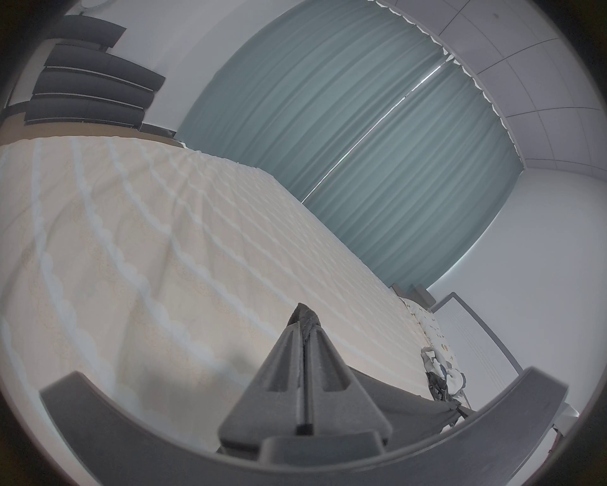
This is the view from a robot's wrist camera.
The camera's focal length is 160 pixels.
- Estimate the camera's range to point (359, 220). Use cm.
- 145.7 centimetres
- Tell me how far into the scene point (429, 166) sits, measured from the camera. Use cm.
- 119.0 centimetres
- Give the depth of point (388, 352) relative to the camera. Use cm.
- 38.5 centimetres
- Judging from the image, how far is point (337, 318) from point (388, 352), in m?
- 0.224 metres
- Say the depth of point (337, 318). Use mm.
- 348 millimetres
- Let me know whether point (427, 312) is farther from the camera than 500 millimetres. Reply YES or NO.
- YES
